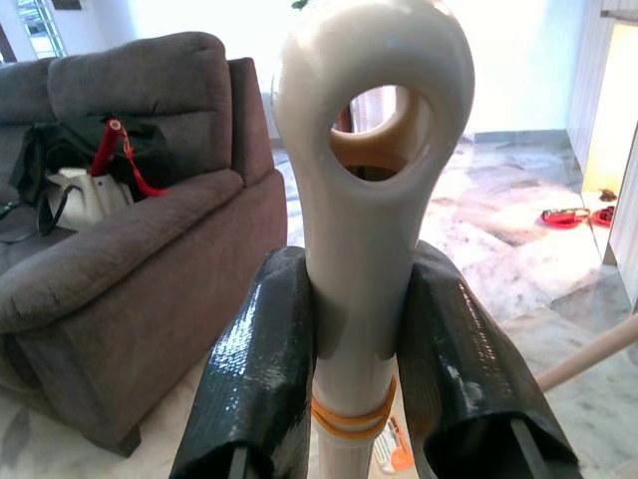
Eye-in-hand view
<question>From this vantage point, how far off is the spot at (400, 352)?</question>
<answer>about 9.1 cm</answer>
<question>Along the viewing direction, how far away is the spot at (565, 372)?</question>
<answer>about 39.1 cm</answer>
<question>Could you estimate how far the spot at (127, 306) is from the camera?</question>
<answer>about 87.0 cm</answer>
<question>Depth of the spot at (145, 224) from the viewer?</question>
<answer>about 91.9 cm</answer>
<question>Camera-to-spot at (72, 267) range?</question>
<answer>about 81.3 cm</answer>
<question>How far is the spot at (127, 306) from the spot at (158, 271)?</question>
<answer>about 10.0 cm</answer>
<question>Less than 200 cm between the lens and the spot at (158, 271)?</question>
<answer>yep</answer>
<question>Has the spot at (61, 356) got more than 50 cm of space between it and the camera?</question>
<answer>yep</answer>
